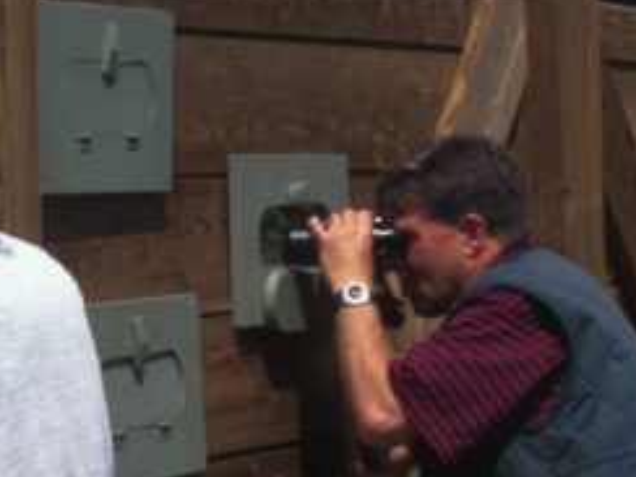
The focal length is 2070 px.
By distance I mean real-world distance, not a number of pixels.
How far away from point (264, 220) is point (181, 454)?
1.75 feet

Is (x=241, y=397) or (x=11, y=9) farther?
(x=241, y=397)

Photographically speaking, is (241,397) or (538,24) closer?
(241,397)

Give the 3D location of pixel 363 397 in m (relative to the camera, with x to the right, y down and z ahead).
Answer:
(0.08, 0.28, 3.70)

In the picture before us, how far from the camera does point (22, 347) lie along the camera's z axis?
7.77 ft

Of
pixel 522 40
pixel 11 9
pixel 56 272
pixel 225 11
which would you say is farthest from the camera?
pixel 522 40

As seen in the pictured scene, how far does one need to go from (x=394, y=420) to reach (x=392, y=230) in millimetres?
419

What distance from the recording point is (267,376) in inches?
155

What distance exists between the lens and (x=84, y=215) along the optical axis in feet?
11.1

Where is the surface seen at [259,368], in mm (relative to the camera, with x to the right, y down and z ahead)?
(-110, 245, 3910)

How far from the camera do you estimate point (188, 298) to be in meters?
3.62

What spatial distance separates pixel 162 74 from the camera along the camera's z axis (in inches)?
140

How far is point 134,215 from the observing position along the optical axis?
11.6 ft

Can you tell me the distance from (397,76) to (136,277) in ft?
3.31

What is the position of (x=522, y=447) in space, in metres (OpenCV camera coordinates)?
(0.35, 0.36, 3.60)

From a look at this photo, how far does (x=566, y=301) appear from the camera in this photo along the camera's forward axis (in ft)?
12.0

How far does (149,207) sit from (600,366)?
0.83 meters

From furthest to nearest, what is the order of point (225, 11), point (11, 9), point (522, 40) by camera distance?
point (522, 40) > point (225, 11) > point (11, 9)

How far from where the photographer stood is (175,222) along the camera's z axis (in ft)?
12.0

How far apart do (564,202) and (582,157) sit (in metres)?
0.12

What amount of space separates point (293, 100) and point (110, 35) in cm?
63

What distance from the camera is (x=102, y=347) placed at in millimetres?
3371

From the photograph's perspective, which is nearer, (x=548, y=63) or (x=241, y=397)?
(x=241, y=397)
